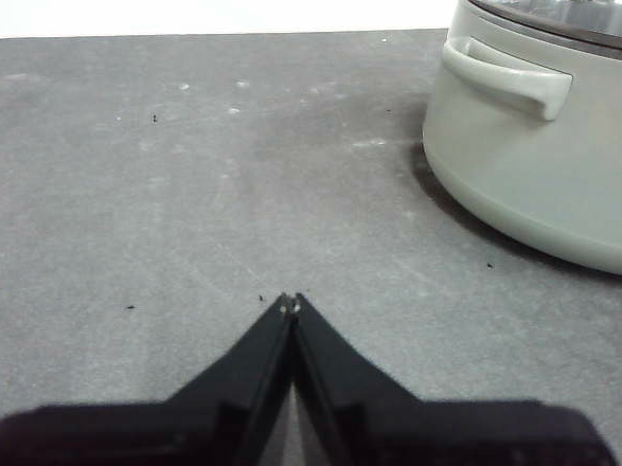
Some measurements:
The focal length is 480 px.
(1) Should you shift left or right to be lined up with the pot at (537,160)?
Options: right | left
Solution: right
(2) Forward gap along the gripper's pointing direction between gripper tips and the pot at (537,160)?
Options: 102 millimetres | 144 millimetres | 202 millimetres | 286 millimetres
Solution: 144 millimetres
